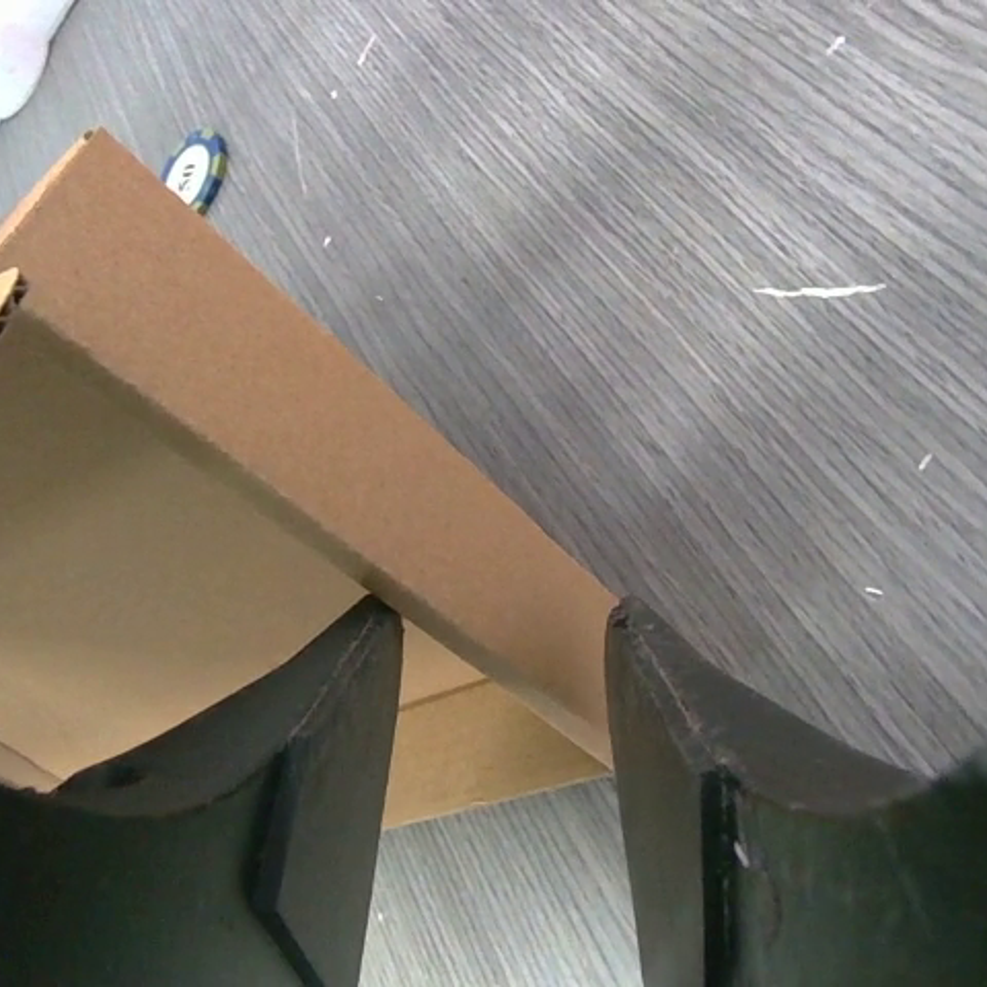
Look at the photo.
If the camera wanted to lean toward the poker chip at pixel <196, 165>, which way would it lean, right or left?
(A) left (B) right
(A) left

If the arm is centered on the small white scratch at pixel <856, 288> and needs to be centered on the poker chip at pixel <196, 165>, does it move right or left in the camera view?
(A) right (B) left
(B) left

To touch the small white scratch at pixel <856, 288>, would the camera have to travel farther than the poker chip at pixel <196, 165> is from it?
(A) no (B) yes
(A) no

